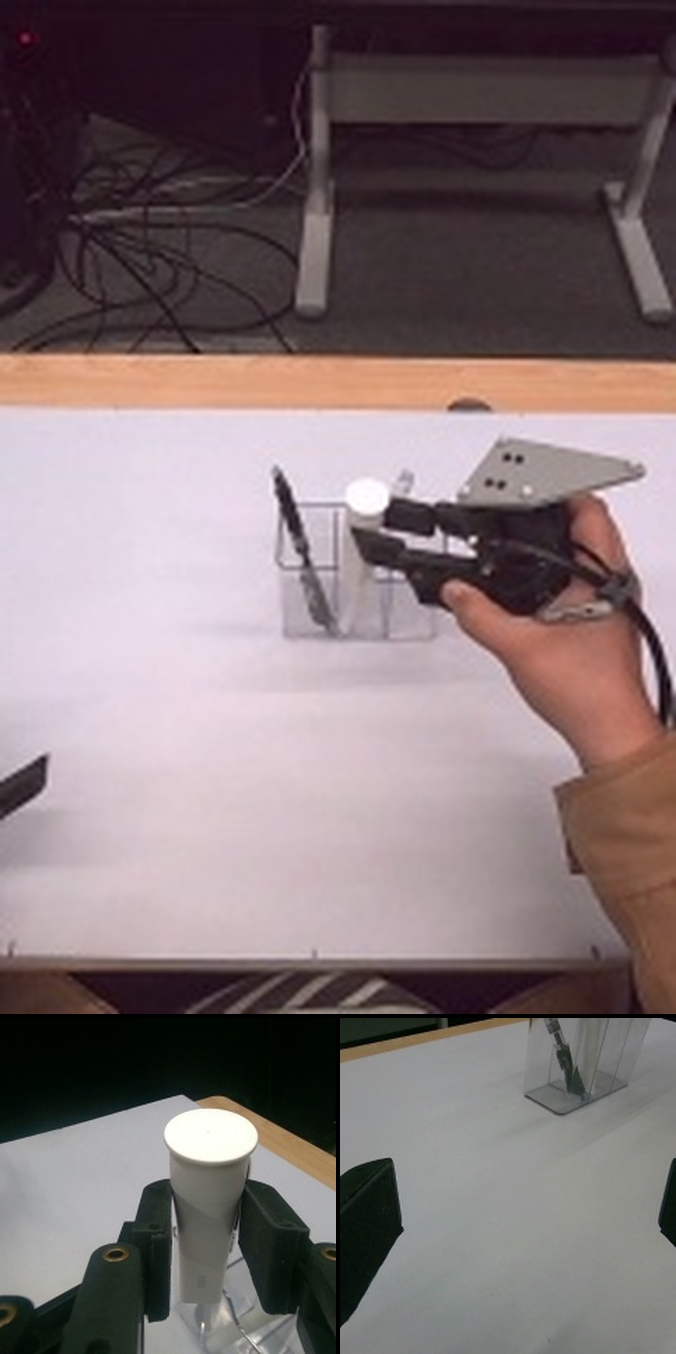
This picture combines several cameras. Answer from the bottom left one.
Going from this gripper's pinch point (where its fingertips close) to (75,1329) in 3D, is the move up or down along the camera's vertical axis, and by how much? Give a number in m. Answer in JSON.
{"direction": "down", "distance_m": 0.016}

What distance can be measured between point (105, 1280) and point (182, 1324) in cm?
22.5

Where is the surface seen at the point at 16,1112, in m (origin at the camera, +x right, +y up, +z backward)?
(-0.375, 0.182, -0.756)

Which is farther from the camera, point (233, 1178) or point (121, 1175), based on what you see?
point (121, 1175)

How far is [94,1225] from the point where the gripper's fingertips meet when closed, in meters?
0.259

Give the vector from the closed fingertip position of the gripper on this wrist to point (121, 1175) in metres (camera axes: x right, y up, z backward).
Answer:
(-0.075, 0.021, -0.310)

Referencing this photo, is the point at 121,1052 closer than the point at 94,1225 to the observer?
No

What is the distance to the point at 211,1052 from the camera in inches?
44.87

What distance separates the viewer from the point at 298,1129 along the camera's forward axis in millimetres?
1656

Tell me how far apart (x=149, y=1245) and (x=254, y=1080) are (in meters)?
1.445

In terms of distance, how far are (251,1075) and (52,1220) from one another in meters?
1.233

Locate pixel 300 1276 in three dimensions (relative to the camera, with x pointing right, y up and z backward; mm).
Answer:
(31, -21, -71)

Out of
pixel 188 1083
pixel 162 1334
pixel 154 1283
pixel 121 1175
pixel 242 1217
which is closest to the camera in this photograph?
pixel 154 1283

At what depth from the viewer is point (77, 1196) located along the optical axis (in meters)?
0.388

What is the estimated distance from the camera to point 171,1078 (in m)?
1.053

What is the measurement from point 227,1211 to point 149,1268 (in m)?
0.032

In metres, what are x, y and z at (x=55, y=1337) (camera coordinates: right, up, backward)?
(-0.022, -0.030, -0.061)

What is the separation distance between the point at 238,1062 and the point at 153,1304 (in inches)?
52.59

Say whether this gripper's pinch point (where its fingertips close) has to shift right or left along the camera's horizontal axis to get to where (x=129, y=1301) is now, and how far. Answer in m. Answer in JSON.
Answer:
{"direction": "left", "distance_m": 0.018}

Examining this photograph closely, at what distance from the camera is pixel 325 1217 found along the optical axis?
0.357m

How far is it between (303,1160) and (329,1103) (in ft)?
4.093

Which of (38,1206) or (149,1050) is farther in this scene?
(149,1050)

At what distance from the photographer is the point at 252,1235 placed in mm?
84

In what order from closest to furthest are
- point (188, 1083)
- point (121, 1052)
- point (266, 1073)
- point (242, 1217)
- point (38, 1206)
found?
point (242, 1217) < point (38, 1206) < point (121, 1052) < point (188, 1083) < point (266, 1073)

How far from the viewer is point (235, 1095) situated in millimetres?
1328

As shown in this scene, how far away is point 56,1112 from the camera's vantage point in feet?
2.677

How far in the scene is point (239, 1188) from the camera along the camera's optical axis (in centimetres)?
8.6
